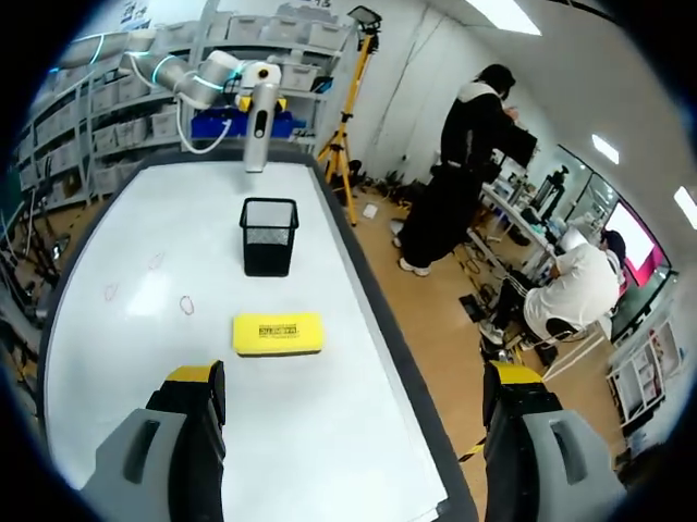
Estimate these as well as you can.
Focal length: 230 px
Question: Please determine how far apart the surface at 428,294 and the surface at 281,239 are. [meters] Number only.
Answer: 1.48

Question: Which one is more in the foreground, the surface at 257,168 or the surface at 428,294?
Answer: surface at 257,168

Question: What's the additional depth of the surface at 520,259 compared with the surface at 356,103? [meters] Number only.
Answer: 0.73

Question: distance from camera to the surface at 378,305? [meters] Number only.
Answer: 0.37

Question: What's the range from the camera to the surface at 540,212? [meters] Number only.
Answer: 2.82

